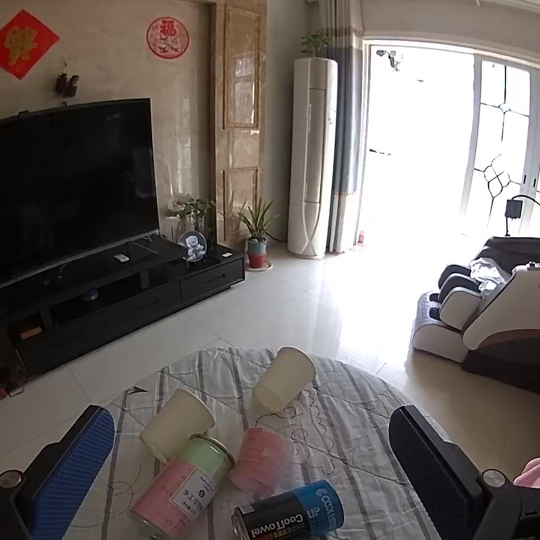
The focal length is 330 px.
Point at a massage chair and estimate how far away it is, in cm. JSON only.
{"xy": [532, 308], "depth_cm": 117.8}
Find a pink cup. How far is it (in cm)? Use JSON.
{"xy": [261, 459], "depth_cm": 36.2}
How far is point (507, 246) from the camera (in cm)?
156.0
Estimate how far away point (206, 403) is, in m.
0.507
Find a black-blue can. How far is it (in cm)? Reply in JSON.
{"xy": [288, 518], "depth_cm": 29.2}
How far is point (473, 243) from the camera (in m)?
2.267
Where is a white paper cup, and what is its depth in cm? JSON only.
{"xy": [284, 378], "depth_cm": 49.2}
